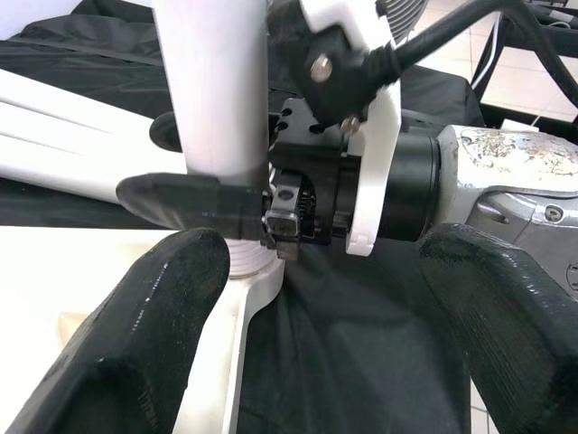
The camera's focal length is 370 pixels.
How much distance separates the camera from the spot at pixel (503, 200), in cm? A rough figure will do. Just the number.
12
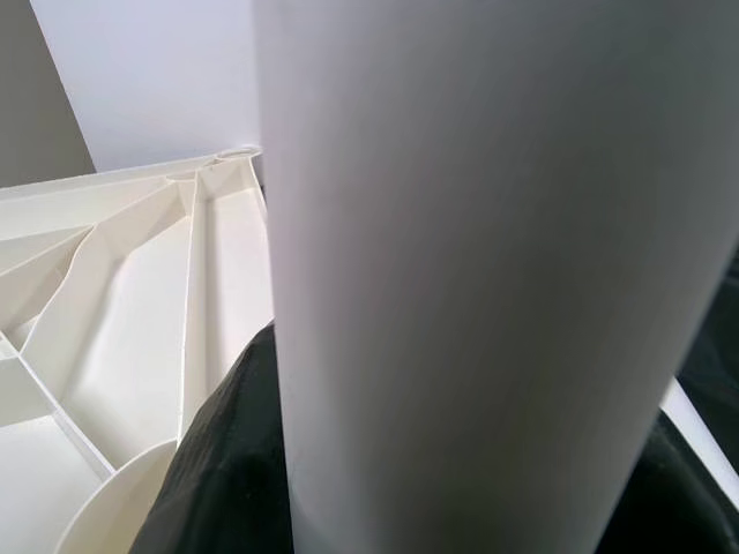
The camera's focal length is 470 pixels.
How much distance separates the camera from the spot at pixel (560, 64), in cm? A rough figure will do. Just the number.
4
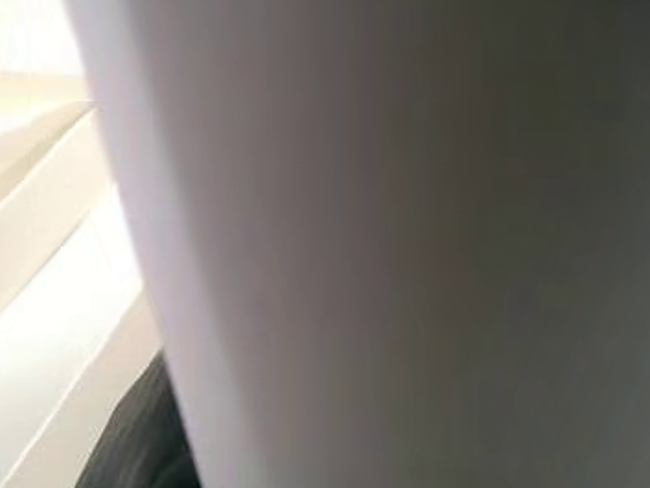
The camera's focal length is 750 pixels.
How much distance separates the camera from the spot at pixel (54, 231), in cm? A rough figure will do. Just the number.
26
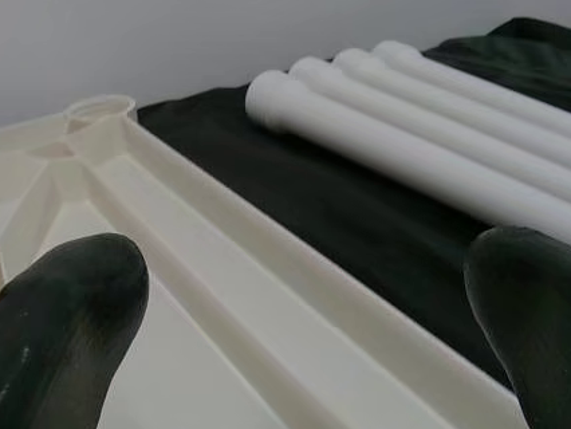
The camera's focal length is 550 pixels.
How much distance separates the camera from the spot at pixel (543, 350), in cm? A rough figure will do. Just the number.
8
